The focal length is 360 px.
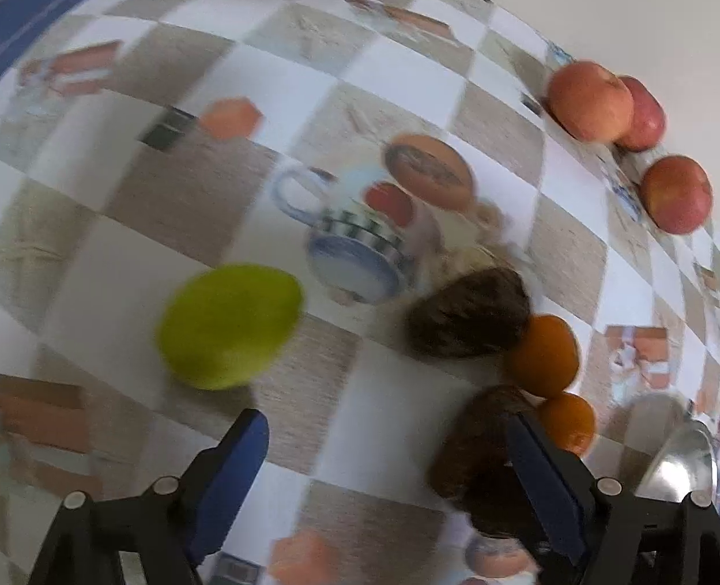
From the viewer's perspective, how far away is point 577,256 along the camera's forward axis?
187 mm

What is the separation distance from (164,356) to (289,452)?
0.061 metres

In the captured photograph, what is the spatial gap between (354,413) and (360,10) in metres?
0.257

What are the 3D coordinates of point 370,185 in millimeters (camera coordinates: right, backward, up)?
(4, -161, 50)

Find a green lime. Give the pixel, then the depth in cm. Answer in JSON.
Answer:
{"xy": [229, 325], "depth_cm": 9.9}

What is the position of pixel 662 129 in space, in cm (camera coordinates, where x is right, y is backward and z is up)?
(27.8, -21.5, 16.2)

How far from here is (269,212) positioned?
0.477ft

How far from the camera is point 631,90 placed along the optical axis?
0.208 metres

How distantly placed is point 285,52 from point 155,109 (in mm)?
79

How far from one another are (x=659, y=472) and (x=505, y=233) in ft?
0.783

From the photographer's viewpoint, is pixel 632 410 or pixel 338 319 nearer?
pixel 338 319

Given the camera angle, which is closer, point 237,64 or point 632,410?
point 237,64

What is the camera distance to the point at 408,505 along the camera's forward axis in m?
0.131

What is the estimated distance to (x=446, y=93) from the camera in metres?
0.189

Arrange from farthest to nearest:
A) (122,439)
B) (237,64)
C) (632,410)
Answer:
(632,410)
(237,64)
(122,439)

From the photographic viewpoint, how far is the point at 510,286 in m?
0.136

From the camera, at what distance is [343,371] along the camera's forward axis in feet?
0.456

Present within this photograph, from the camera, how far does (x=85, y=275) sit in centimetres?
11.7
